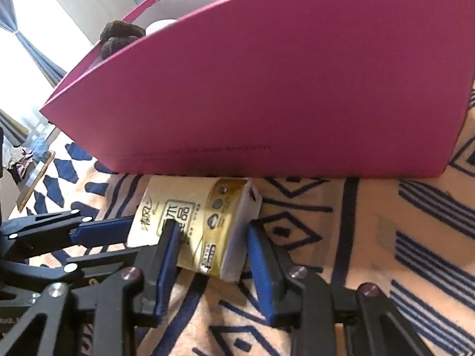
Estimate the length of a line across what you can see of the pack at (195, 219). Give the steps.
Physical size ~ 4.8 cm
Opposite edges: (181, 266), (208, 177)
Size in the image = sqrt((208 - 181)**2 + (266 - 177)**2) = 93 px
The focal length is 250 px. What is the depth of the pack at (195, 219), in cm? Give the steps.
Depth = focal length * physical size / size in the image = 250 * 4.8 / 93 = 12.9 cm
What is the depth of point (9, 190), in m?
1.538
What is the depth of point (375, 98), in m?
0.072
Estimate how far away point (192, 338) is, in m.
0.111
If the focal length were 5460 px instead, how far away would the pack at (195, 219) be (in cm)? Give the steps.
Depth = focal length * physical size / size in the image = 5460 * 4.8 / 93 = 281.8 cm
